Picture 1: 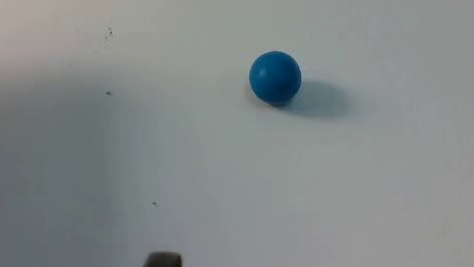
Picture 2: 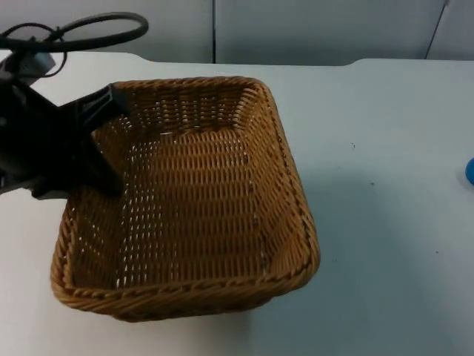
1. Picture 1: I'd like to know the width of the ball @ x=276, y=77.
4.1 centimeters.
